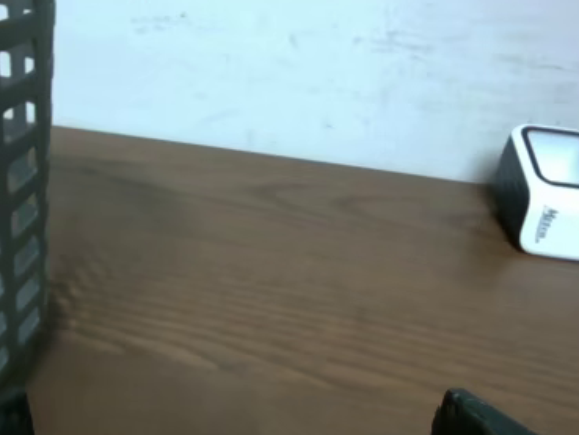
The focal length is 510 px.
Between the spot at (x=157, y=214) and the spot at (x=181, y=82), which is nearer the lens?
the spot at (x=157, y=214)

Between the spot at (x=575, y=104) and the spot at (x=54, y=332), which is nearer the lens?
the spot at (x=54, y=332)

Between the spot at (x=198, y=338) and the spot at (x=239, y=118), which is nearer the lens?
the spot at (x=198, y=338)

